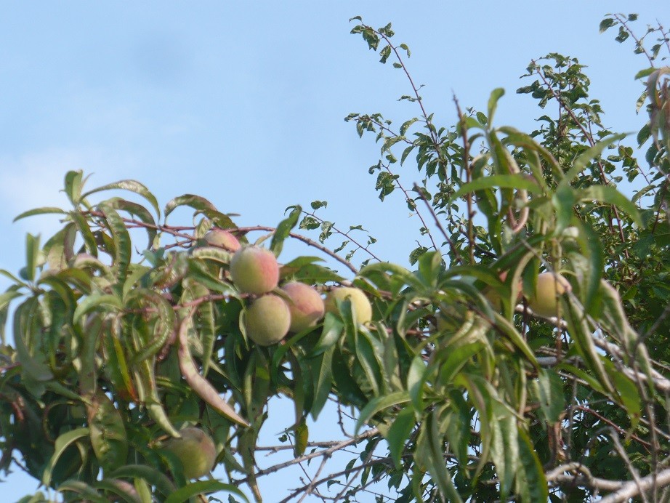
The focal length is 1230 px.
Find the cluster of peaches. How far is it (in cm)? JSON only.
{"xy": [281, 300], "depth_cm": 136.1}
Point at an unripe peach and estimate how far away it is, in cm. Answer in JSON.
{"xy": [193, 451], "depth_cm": 135.8}
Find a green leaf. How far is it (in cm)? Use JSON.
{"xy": [200, 381], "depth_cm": 131.2}
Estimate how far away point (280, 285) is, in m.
1.424
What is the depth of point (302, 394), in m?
1.400
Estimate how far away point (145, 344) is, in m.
1.289
